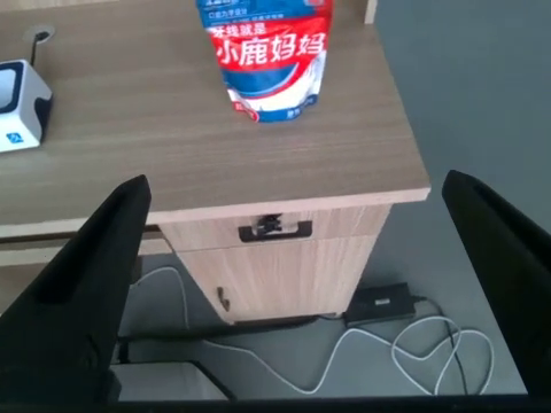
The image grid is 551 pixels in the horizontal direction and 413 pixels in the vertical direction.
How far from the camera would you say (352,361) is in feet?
3.472

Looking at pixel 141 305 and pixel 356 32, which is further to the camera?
pixel 141 305

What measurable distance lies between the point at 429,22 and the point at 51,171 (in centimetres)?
188.8

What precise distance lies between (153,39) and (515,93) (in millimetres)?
1541

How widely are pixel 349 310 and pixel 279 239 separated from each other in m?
0.648

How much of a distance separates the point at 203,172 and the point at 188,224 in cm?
8.0

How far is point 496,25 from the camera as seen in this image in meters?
1.801

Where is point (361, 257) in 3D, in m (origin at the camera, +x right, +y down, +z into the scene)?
(0.155, 0.092, 0.690)

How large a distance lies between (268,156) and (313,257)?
0.779ft

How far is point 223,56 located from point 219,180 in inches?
6.08

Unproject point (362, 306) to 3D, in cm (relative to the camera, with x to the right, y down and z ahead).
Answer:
(25.3, 29.3, 111.0)

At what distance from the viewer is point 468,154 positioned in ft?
4.714

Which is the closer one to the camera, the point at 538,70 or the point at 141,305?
the point at 141,305

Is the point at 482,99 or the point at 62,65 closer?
the point at 62,65

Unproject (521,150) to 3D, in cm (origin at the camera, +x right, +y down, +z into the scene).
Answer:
(92.8, -21.0, 144.0)

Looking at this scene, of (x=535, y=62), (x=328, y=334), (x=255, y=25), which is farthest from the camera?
(x=535, y=62)

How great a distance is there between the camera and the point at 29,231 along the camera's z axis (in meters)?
0.468

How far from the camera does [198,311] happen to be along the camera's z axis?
1.111 m

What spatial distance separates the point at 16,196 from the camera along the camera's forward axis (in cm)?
48.4

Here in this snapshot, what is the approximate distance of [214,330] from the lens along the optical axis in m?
1.082

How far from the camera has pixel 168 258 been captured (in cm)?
120.2

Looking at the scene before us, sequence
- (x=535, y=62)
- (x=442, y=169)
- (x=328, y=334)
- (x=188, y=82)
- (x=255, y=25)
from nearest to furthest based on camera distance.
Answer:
1. (x=255, y=25)
2. (x=188, y=82)
3. (x=328, y=334)
4. (x=442, y=169)
5. (x=535, y=62)

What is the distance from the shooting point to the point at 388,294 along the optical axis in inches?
44.16
